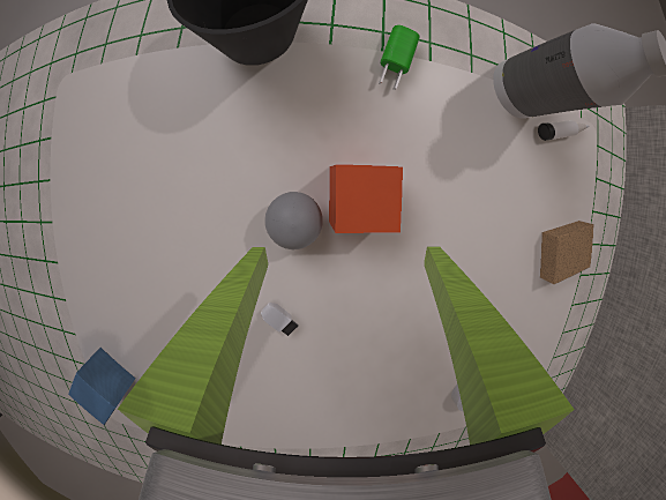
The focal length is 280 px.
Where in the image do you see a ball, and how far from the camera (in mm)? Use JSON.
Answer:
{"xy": [293, 221], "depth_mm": 185}

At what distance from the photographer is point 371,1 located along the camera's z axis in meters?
0.183

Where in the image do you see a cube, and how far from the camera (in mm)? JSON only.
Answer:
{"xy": [365, 199], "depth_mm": 183}

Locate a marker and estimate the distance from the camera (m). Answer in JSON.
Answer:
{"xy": [560, 129], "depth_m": 0.210}

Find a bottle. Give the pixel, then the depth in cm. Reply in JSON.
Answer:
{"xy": [581, 71], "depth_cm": 11.3}

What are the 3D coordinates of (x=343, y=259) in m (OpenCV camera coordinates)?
(0.009, 0.008, 0.239)

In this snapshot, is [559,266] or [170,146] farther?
[559,266]

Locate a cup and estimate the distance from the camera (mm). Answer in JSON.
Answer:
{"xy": [242, 6], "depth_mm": 167}

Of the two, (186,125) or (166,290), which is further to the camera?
(166,290)

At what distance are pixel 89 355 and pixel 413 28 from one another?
491mm

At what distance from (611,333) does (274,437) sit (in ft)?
1.938

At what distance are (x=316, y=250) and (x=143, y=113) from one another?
0.195 metres

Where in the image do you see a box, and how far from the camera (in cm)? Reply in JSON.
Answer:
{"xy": [566, 251], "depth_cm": 23.9}

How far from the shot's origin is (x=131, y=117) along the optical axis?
0.186 m

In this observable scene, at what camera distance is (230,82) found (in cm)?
19.1

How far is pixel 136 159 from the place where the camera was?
0.646 ft

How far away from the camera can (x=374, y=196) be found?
0.601 ft

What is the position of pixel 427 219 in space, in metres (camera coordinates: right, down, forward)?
(0.083, -0.026, 0.239)

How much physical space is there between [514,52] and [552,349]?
392 mm

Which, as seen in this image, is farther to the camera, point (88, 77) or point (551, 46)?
point (88, 77)

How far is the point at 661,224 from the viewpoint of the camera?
233 mm

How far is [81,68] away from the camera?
0.162m

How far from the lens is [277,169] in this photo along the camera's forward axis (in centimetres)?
21.5
